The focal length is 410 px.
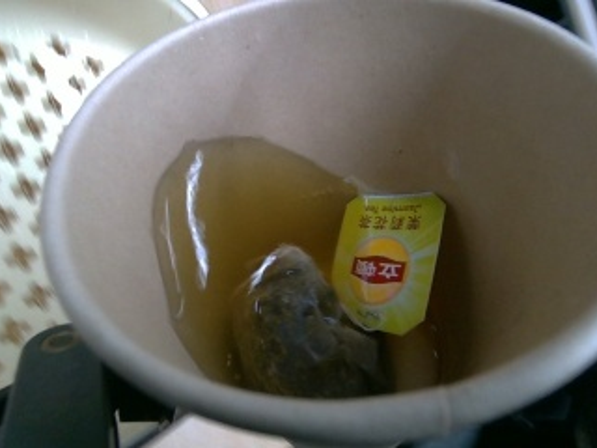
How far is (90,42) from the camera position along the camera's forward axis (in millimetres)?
244

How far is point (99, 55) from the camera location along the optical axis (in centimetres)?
24.7

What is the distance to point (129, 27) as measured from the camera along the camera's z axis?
26.4 centimetres

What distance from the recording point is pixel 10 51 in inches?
8.37

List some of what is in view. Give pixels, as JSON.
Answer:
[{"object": "wet dark tea bag", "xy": [299, 331]}, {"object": "yellow-green paper tag", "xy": [388, 262]}, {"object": "paper cup", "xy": [536, 168]}]

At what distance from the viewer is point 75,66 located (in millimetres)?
235

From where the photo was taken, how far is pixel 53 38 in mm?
229
